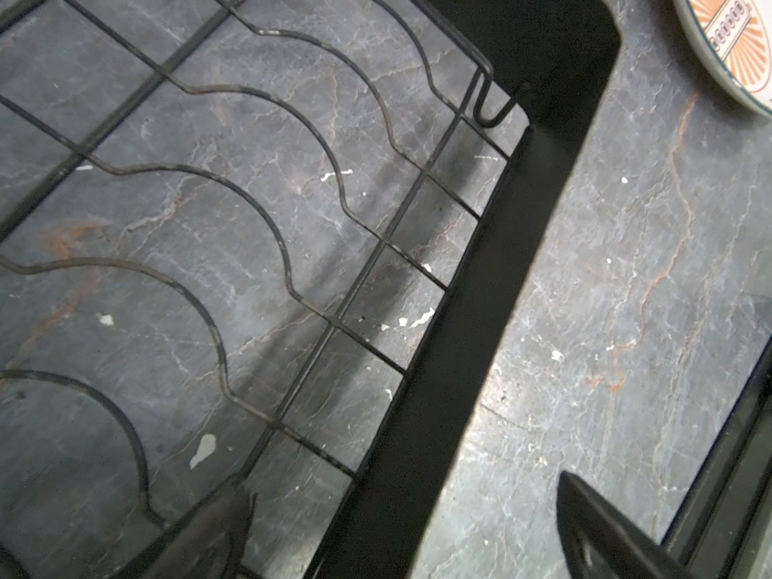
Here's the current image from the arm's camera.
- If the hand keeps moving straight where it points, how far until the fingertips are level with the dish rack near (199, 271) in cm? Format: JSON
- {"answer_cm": 5.3}
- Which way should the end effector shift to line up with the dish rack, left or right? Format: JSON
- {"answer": "left"}
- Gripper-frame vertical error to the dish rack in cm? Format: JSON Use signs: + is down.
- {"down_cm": -4.0}
